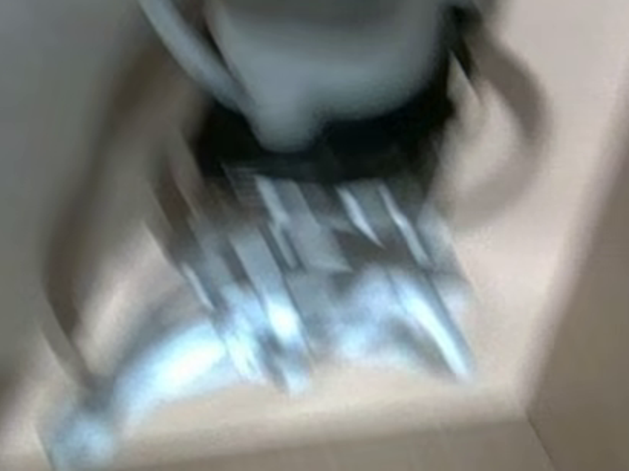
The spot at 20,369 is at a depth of 24.8 centimetres.
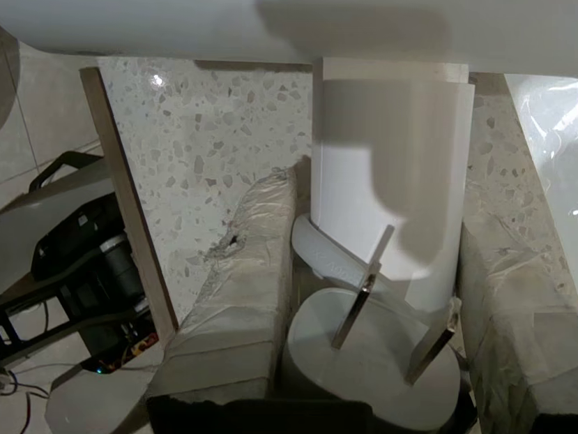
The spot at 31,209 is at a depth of 97.3 centimetres.
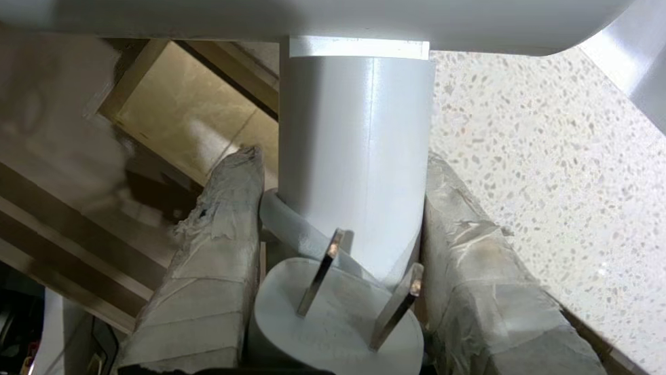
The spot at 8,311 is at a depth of 74.9 centimetres.
